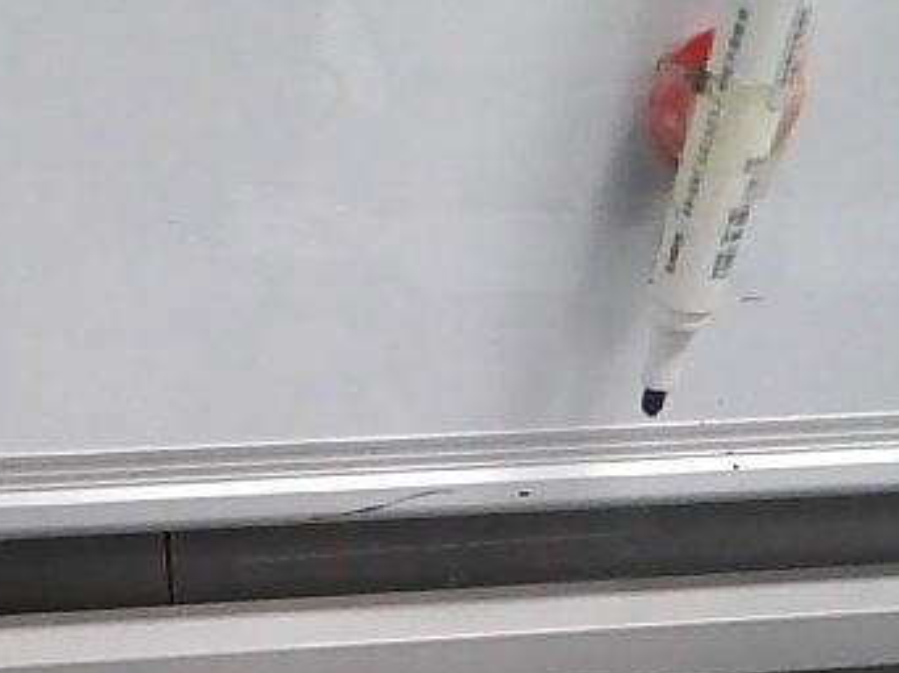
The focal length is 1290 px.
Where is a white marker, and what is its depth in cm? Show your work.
Location: (737, 132)
Edges: (683, 167), (759, 188)
Size in pixels = sqrt((759 - 683)^2 + (188 - 167)^2) = 79 px
Actual size ≈ 1.4 cm
Depth = focal length * actual size / size in pixels = 1290 * 1.4 / 79 = 22.9 cm
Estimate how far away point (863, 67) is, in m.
0.25
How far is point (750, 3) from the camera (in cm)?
22.0
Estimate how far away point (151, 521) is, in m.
0.29
